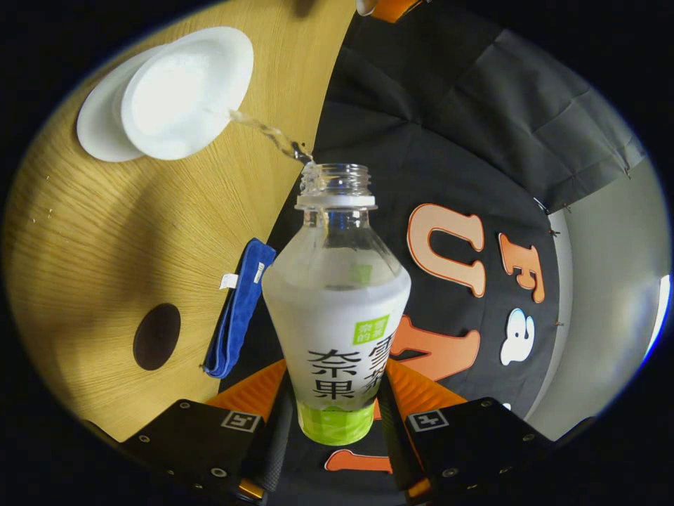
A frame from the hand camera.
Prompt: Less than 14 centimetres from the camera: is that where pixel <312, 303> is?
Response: Yes.

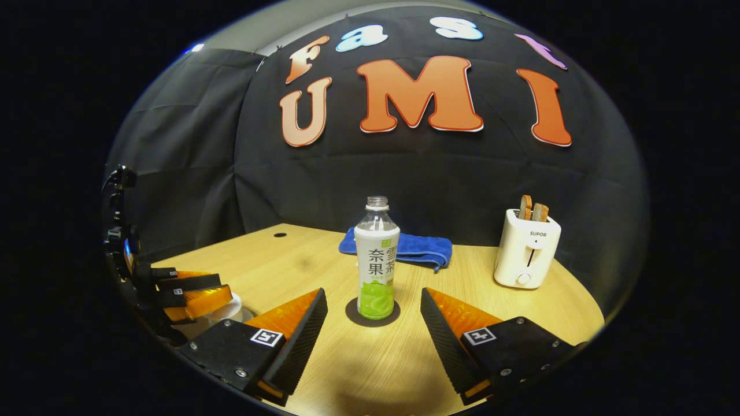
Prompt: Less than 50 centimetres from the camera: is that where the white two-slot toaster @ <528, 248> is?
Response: Yes.

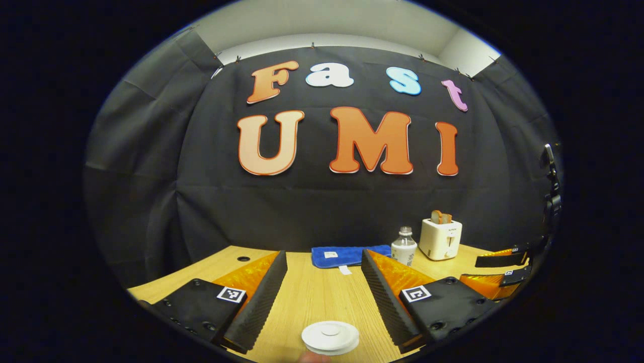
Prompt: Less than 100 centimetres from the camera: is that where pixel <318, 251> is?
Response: Yes.

